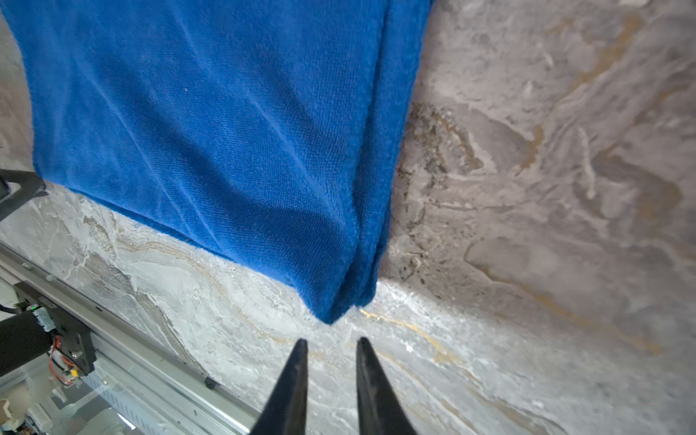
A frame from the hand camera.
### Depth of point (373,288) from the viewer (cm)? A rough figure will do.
11 cm

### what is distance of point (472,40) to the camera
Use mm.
85 mm

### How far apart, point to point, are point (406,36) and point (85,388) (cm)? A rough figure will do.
59 cm

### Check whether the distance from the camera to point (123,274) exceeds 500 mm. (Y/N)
N

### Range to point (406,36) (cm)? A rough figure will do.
9 cm

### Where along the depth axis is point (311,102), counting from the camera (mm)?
98 mm

